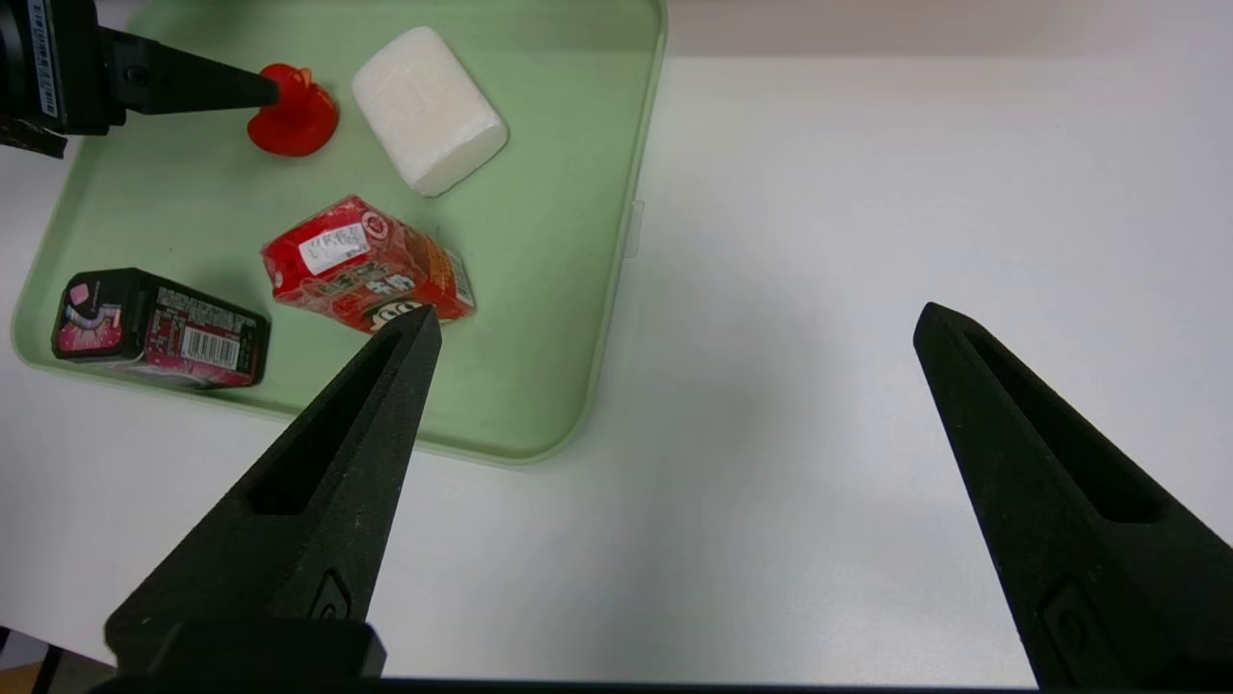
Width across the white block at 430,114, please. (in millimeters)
The estimated width of the white block at 430,114 is 58mm.
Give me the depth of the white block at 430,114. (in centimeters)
The range from the camera to the white block at 430,114 is 32.6cm.
